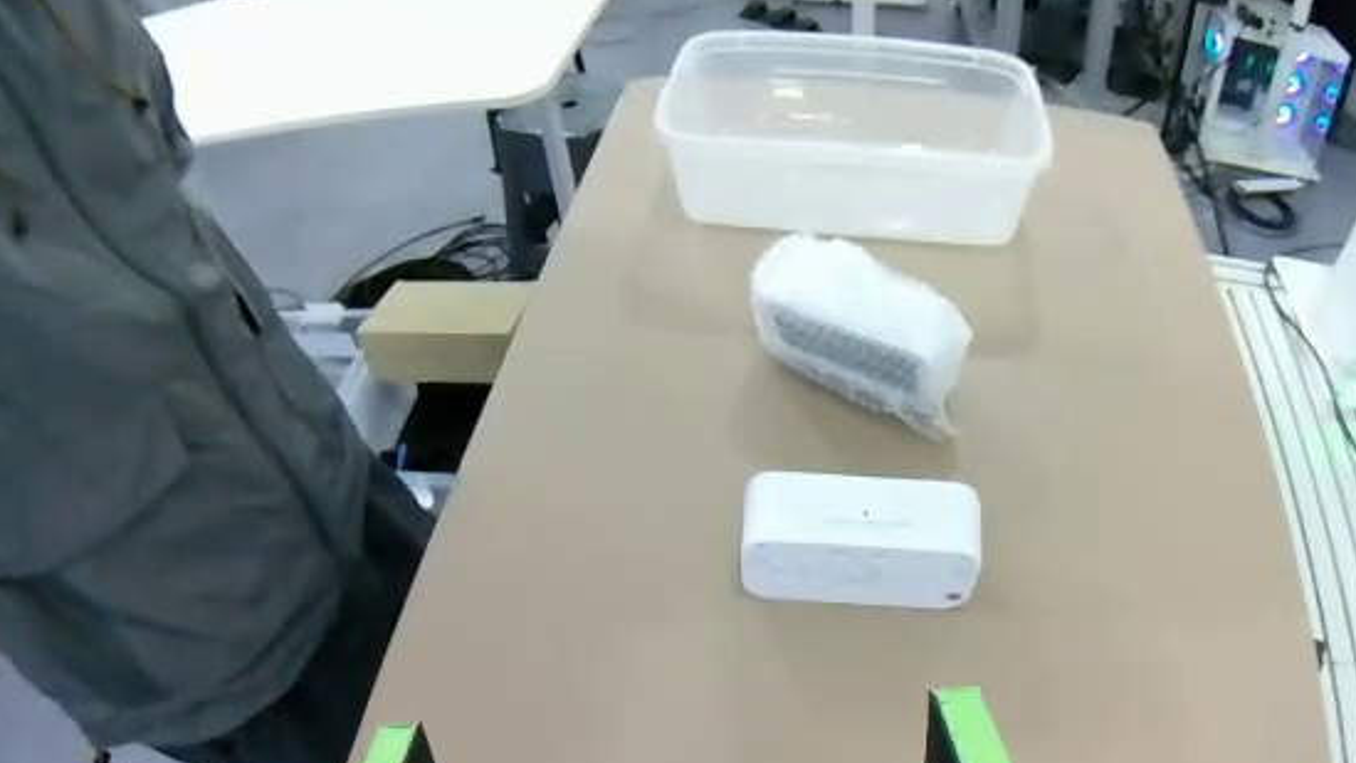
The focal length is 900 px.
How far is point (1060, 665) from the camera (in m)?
0.496
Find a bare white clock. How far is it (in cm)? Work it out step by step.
Position in the image: (860, 542)
Edges: (741, 533), (980, 547)
Span in pixels = √((980 − 741)² + (547 − 533)²) = 239 px
Actual span ≈ 13.3 cm
Depth = focal length × actual span / span in pixels = 900 × 13.3 / 239 = 50.1 cm
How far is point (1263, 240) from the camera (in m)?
2.038
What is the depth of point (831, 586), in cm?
51.7
